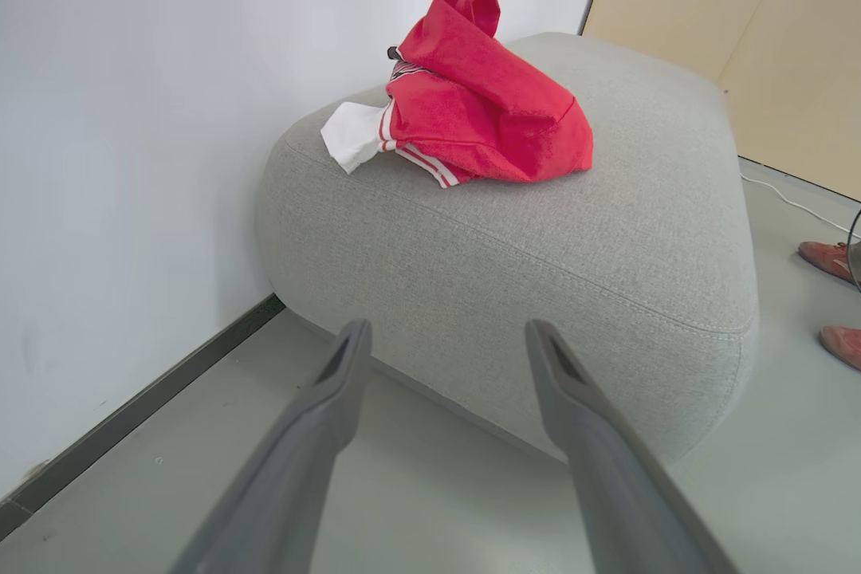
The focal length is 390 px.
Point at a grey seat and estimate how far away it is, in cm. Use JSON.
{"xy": [603, 249], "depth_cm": 33.4}
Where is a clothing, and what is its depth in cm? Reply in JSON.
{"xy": [479, 118], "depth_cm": 33.2}
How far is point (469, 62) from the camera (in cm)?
31.6
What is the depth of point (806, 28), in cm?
132.3
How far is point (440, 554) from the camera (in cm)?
43.2
